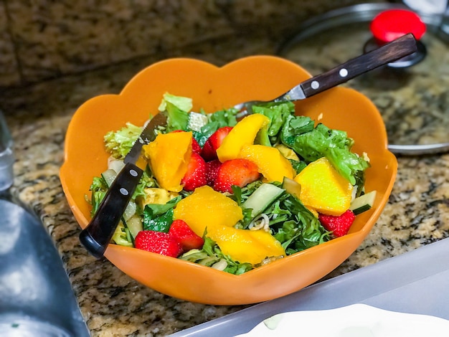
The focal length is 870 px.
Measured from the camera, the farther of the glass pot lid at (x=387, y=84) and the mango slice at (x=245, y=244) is the glass pot lid.
